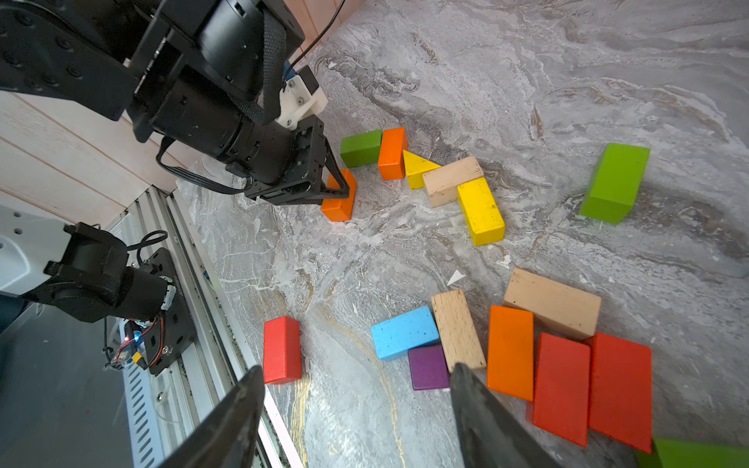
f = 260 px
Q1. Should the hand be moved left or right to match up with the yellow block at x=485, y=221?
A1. Right.

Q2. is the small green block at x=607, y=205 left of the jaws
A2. No.

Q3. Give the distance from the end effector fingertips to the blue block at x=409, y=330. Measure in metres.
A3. 0.150 m.

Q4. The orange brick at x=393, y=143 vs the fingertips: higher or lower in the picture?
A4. Higher.

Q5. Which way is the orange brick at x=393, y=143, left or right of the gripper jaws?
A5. Right.

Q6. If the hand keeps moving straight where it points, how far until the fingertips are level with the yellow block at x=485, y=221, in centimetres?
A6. 17.0 cm.

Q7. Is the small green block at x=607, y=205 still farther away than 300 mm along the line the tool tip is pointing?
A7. No.

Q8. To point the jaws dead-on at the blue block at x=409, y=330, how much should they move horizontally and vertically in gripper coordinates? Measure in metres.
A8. Right by 0.043 m, then down by 0.091 m.

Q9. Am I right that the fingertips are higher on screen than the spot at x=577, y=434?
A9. Yes.

